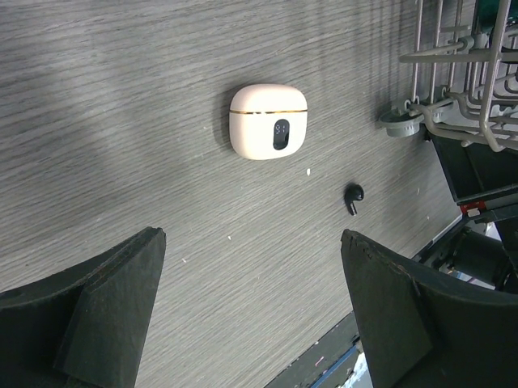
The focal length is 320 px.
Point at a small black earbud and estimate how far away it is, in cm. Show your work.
Position in the image: (353, 193)
Endpoints: (347, 208), (358, 184)
Size in the image = sqrt((358 - 347)^2 + (208 - 184)^2) = 26 px
Actual size: about 2.3 cm
Distance = focal length * actual size / size in the image = 320 * 2.3 / 26 = 28.3 cm
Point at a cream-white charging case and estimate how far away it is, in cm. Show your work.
Position in the image: (269, 113)
Endpoints: (268, 84), (268, 158)
Size in the image = 158 - 84 = 74 px
Actual size: about 4.3 cm
Distance = focal length * actual size / size in the image = 320 * 4.3 / 74 = 18.6 cm
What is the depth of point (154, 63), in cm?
16.0
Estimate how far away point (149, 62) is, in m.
0.158
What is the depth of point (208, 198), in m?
0.202
